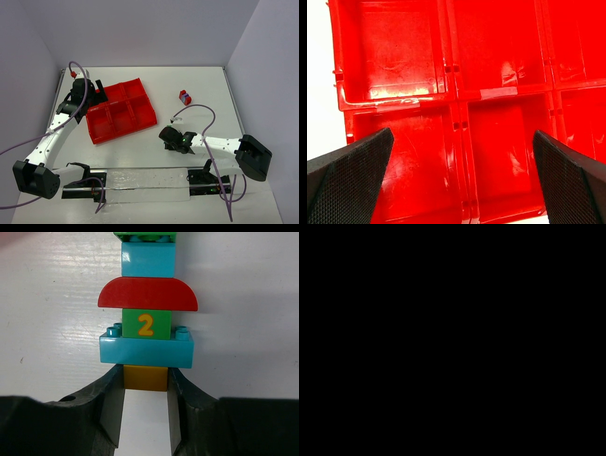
Between the red tray near (453, 86) and the surface at (308, 123), the nearer to the camera turns out to be the red tray near (453, 86).
The distance from the red tray near (453, 86) to the surface at (470, 149) is 2.9 in.
The range from the camera to the surface at (315, 90) is 13.0 in.
Of the surface at (492, 67) and the surface at (339, 171), the more distant from the viewpoint is the surface at (492, 67).
The camera is separated from the surface at (584, 147) by 15.2 in.
Measured point to point, the surface at (423, 90) and the surface at (315, 90) are 5.4 in apart.
The distance between the lens and the surface at (470, 149) is 11.1 in.
